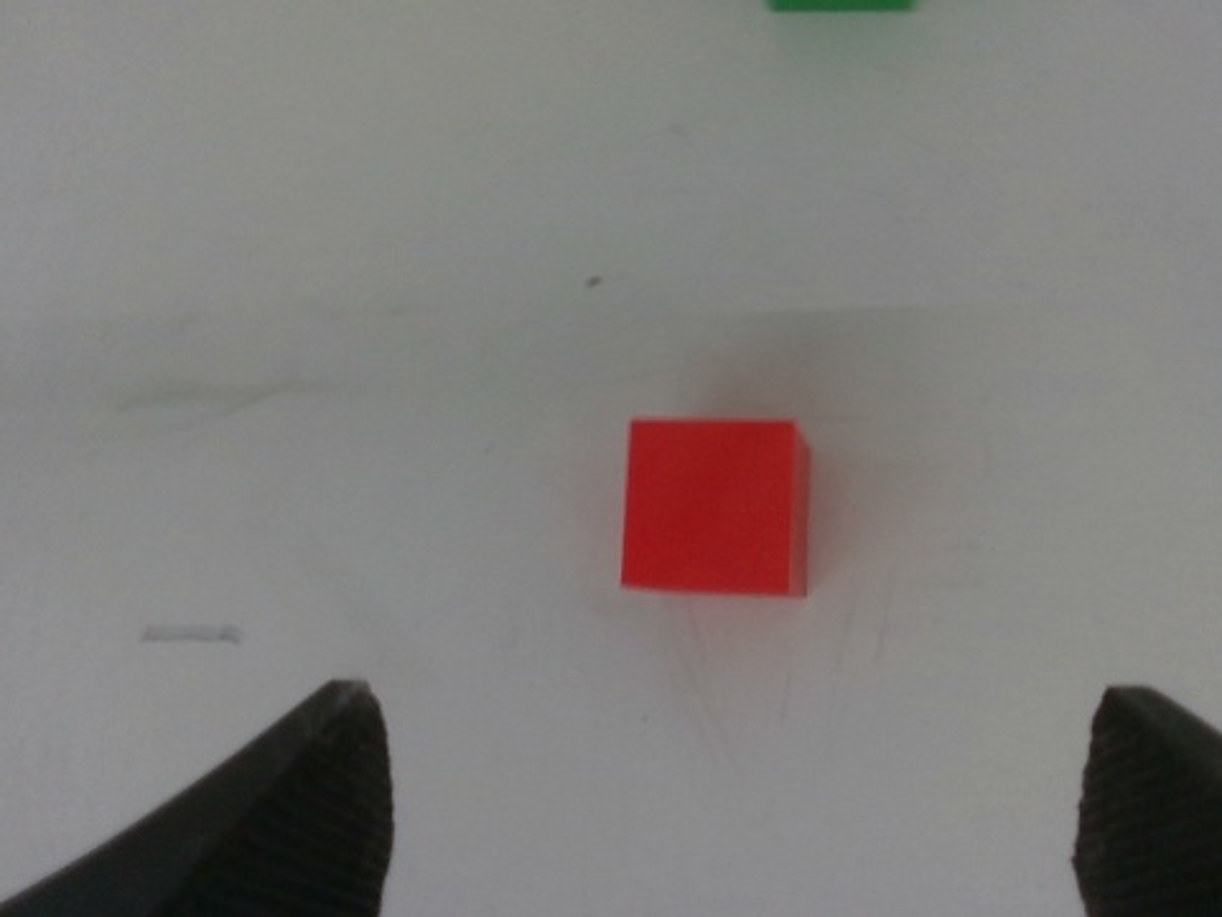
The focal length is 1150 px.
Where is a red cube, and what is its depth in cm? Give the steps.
Position in the image: (714, 533)
Opposite edges: (628, 504), (806, 508)
Size in the image = √((806 − 628)² + (508 − 504)²) = 178 px
True size ≈ 5.2 cm
Distance = focal length × true size / size in the image = 1150 × 5.2 / 178 = 33.6 cm
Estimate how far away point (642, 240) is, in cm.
40.3
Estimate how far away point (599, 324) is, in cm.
40.2
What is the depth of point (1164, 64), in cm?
37.7
